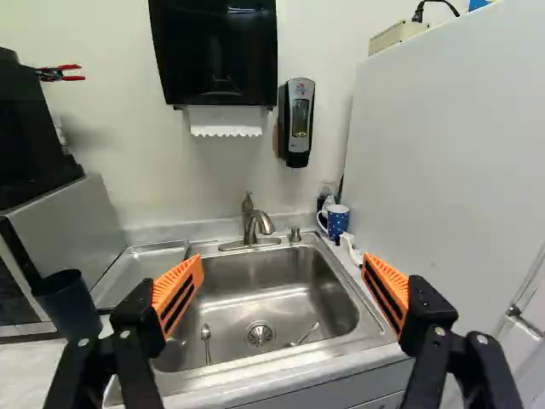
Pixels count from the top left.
Q: How far is the point at [166, 181] from where the picture was taken? Answer in inches.
A: 29.6in
Q: Say how far the point at [111, 169] is from the point at [241, 279]. Answer in inches.
A: 24.0in
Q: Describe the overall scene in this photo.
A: Two orange-tipped black gripper fingers reach toward a sink set in a light countertop, with a couple of utensils lying in the basin. A black paper towel dispenser and another dispenser hang on the pale wall above. A patterned mug stands near the back right corner, and a large white appliance or cabinet fills the right side.
Q: Find out if the point at [347, 163] is farther than 17in from the camera
A: Yes
Q: How far would I have to move to get from the point at [166, 181] to the steel sink at [263, 280] in a straight line? Answer in inches.
A: 21.0in
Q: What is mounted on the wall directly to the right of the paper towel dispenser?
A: A soap dispenser
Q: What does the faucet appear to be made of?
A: It appears to be made of metal with a brushed finish.
